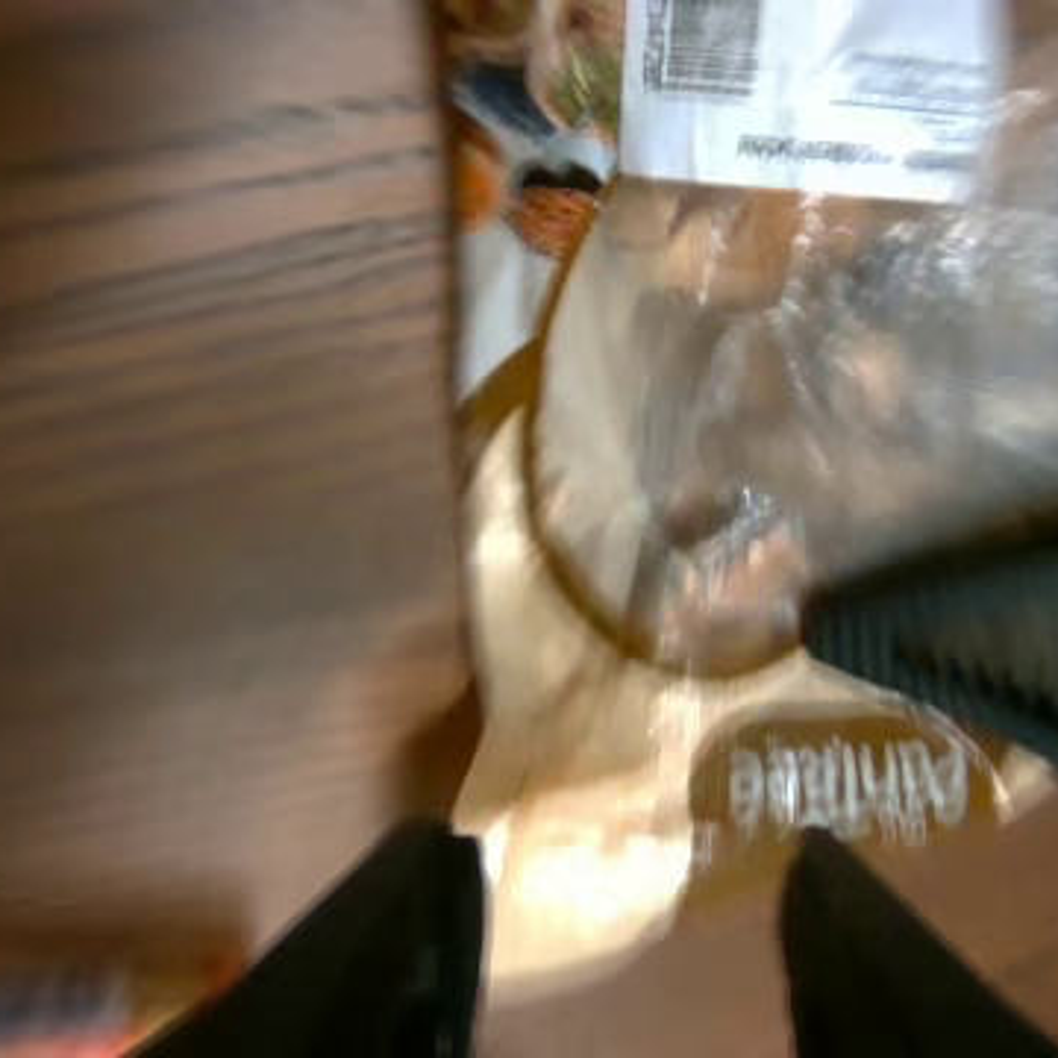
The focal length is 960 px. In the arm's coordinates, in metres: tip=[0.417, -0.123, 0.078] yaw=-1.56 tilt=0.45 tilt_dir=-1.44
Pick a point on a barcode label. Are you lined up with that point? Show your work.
Barcode label: at (809, 69)
Where the gripper would land: (398, 540)
Offset right in the picture ≈ 0.078 m
Offset up in the picture ≈ 0.077 m
Picture right, in the arm's axes = (cos(yaw), sin(yaw)) = (cos(-1.56), sin(-1.56)) = (0.011, -1.000)
Picture up, in the arm's axes = (-sin(yaw), cos(yaw)) = (1.000, 0.011)
Move = offset right * picture right + offset up * picture up = 0.078 * (0.011, -1.000) + 0.077 * (1.000, 0.011) = (0.078, -0.077) m
Target = tip + move = (0.417, -0.123) + (0.078, -0.077) = (0.495, -0.200) m
Distance to move = sqrt(0.078^2 + (-0.077)^2) = 0.110 m
Lined up (within 0.02 m)? 0.110 >= 0.02, so no
